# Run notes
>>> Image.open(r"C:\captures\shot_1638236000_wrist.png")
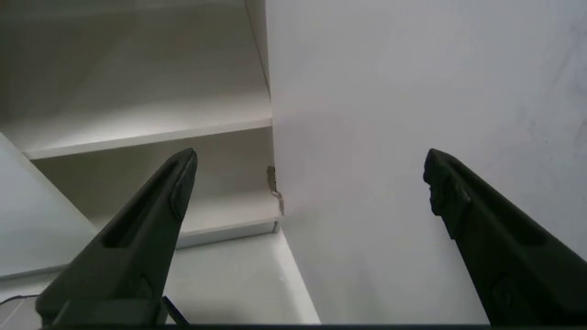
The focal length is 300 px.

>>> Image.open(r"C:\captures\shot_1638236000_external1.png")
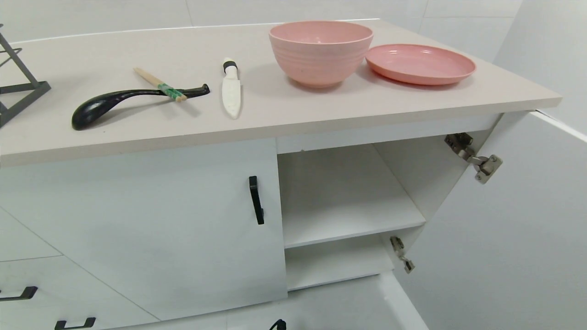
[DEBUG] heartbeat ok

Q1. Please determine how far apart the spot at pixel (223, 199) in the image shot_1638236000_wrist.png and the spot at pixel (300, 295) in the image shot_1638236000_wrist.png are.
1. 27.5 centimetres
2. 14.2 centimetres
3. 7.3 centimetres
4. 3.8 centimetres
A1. 1.

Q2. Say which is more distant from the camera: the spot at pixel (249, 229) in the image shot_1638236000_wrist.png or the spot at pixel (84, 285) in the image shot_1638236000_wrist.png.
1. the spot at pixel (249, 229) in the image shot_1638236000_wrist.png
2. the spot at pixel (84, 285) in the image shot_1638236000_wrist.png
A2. 1.

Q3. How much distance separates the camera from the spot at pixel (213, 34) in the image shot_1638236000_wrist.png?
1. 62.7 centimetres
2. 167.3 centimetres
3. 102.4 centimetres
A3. 1.

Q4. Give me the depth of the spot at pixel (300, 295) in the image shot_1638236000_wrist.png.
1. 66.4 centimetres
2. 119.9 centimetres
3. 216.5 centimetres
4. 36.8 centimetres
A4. 1.

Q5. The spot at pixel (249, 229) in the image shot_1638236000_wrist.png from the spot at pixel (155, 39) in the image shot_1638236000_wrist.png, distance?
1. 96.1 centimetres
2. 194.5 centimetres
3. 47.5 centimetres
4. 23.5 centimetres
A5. 3.

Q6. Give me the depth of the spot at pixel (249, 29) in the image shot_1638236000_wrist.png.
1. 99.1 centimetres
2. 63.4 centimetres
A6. 2.

